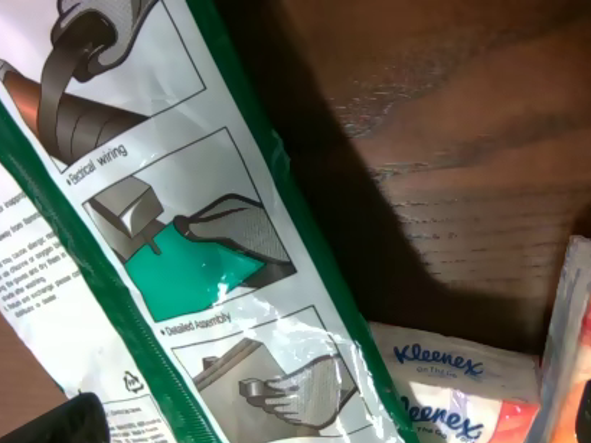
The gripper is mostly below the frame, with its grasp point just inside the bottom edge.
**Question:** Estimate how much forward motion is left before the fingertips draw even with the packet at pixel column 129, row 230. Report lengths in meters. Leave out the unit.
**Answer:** 0.042

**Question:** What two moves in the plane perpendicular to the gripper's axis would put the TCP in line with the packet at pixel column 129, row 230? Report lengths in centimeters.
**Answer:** left by 5.3, up by 2.7

